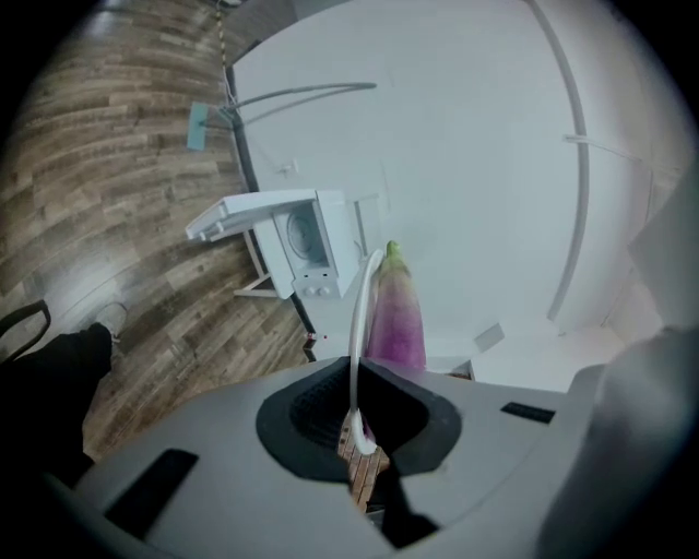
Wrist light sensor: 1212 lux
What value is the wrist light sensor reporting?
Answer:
The wrist light sensor is reporting 1212 lux.
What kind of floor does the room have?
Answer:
The floor has a brown wood-plank look.
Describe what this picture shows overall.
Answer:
This is a wide, fisheye view that appears turned on its side, with part of a grey and black device close to the camera. A purple and green vegetable-like item and a thin curved white piece are near the device, and a white appliance with its door open stands by a white wall. Someone's dark-clothed leg and shoe can be seen at the left.
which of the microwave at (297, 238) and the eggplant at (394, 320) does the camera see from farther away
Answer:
the microwave
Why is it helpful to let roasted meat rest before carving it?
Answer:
Resting lets the juices settle back through the meat, so less runs out when it is cut.
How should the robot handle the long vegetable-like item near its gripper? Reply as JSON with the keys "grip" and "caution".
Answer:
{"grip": "Hold it gently around the thick middle part", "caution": "Avoid squeezing hard or pulling on the narrow tip, as it could be bruised or damaged"}
